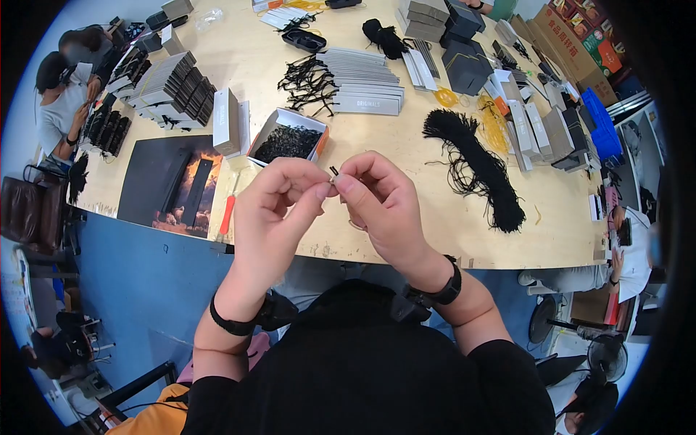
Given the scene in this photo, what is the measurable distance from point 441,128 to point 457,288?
1.018ft

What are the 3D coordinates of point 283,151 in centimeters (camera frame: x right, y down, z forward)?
(-8.7, -11.1, 36.3)

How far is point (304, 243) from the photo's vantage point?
1.133 feet

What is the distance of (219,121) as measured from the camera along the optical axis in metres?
0.318

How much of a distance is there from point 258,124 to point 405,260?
0.346 metres

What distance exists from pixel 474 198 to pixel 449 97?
23.3 cm

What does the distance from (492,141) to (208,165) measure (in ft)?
1.961

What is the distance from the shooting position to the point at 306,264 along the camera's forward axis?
49.6 cm

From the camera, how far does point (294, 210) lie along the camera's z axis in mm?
170

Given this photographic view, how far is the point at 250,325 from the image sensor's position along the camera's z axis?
0.750ft

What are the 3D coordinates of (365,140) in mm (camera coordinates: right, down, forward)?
(56, -134, 378)

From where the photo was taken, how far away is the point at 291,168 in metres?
0.163

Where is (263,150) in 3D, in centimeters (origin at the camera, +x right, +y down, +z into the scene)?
(-12.0, -11.3, 35.8)

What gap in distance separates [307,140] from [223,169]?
159 mm

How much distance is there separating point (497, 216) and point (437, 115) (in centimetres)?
23.7

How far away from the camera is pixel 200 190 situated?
0.350 metres

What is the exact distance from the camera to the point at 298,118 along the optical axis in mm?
365

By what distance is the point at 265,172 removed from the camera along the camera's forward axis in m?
0.160
